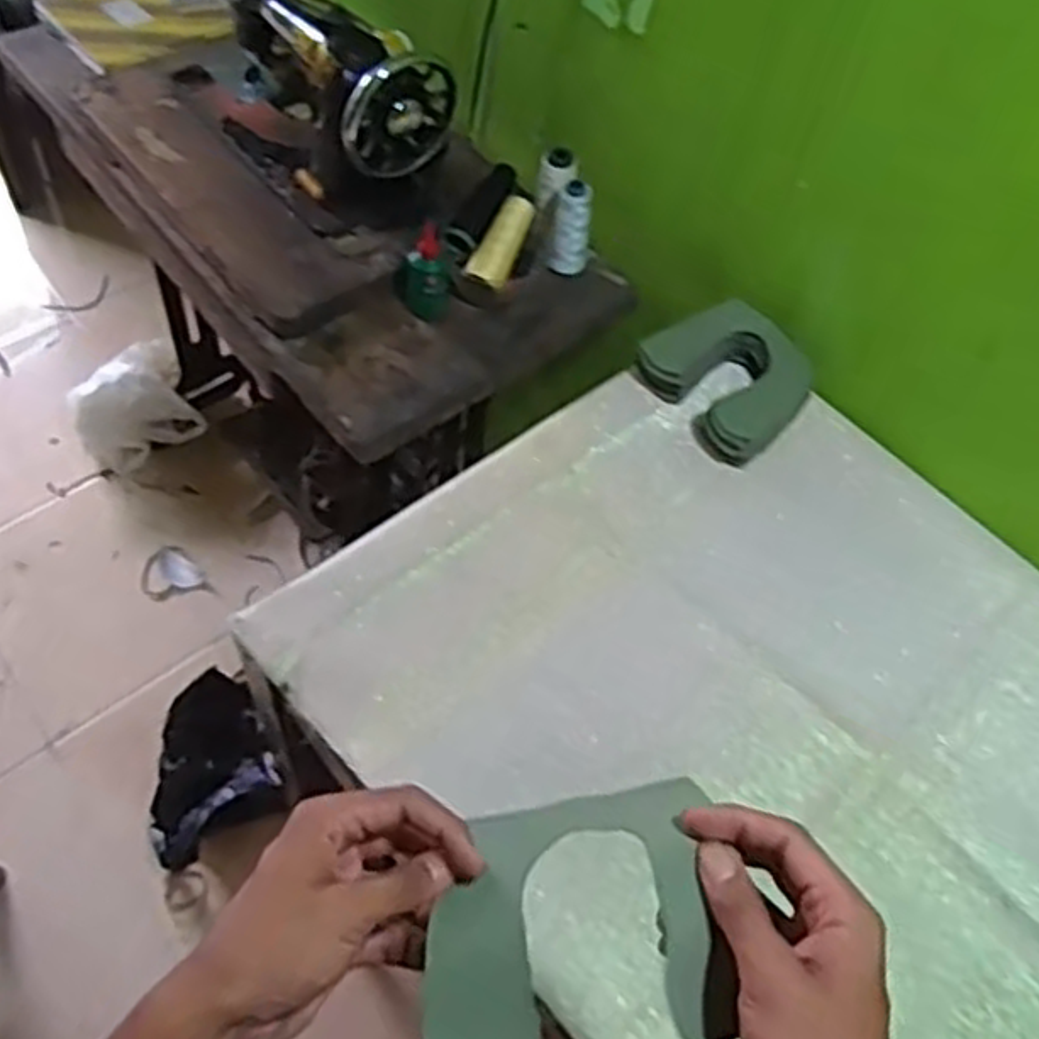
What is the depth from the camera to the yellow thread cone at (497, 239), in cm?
114.6
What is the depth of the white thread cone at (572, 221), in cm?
116.9
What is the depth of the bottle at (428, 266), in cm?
112.2
